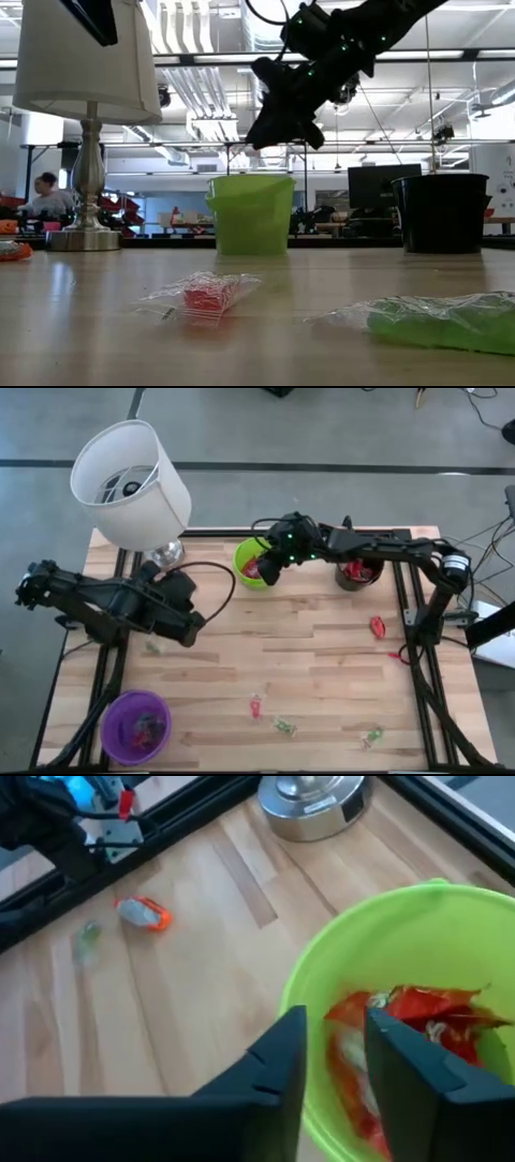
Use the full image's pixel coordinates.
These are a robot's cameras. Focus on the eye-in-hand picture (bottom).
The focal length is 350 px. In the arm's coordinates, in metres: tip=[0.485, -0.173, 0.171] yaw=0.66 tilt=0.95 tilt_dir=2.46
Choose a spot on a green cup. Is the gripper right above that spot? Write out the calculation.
Green cup: pixel (457, 990)
Going straight down, the gripper lands at: (397, 1112)
Gap right in the picture ≈ 0.050 m
Gap up in the picture ≈ 0.060 m
Picture right, in the arm's axes = (cos(yaw), sin(yaw)) = (cos(0.66), sin(0.66)) = (0.790, 0.613)
Picture up, in the arm's axes = (-sin(yaw), cos(yaw)) = (-0.613, 0.790)
Move = gap right × picture right + gap up × picture up = 0.050 × (0.790, 0.613) + 0.060 × (-0.613, 0.790) = (0.003, 0.078) m
Target = tip + move = (0.485, -0.173) + (0.003, 0.078) = (0.488, -0.095) m
Length of the move = √(0.003² + 0.078²) = 0.078 m
Lined up (within 0.02 m)? 0.078 ≥ 0.02, so no
